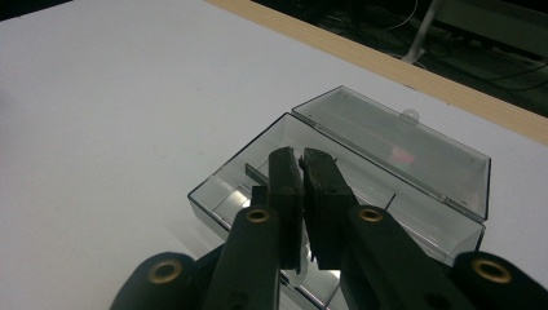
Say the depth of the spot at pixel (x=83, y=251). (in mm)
Roughly 221 mm from the viewpoint.

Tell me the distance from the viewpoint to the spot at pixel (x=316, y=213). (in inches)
Maybe 3.1 in.

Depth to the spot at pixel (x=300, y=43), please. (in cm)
Somewhere near 43.7 cm.

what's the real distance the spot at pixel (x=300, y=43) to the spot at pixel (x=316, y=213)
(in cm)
The distance is about 40.7 cm.

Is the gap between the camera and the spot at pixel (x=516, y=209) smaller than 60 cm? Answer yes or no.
Yes.

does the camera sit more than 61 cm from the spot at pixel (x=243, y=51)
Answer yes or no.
No.

